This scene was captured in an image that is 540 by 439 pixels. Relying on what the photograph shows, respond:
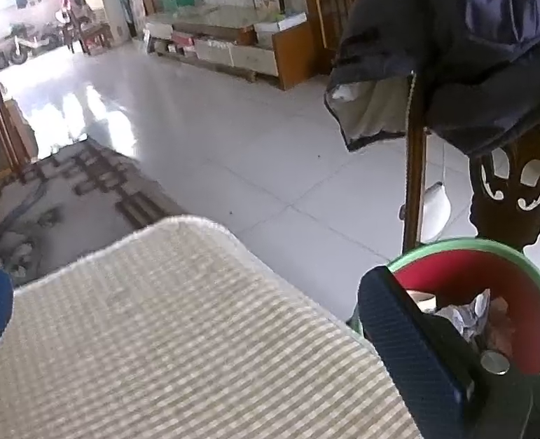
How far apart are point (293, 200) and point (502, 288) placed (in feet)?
4.217

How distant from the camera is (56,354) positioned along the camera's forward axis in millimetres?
365

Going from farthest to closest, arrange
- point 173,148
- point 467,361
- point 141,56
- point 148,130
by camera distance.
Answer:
point 141,56 > point 148,130 > point 173,148 > point 467,361

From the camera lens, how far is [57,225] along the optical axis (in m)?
0.538

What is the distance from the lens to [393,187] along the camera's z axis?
1.704m

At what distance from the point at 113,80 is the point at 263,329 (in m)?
3.563

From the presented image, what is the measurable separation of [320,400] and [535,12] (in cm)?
47.8

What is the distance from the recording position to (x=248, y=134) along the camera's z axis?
87.97 inches

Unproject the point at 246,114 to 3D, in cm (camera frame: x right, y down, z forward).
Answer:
(-13.1, -60.0, 243.3)

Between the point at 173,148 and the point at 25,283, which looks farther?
the point at 173,148

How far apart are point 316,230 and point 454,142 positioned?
0.983 metres

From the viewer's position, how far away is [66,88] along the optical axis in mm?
3516

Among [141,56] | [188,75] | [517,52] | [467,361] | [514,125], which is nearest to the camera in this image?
[467,361]

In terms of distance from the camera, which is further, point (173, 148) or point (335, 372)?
point (173, 148)

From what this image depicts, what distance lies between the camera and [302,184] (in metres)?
1.812

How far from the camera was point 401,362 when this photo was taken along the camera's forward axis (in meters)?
0.093

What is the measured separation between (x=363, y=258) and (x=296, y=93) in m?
1.418

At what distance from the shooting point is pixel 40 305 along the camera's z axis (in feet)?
1.373

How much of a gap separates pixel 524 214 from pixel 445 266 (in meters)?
0.202

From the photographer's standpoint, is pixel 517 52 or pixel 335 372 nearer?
pixel 335 372

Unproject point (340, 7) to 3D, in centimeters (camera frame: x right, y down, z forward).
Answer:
(45.2, -120.3, 228.2)

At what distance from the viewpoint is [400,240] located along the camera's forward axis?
1.469m

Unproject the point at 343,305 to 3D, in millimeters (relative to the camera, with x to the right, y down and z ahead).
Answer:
(230, 264, 1298)
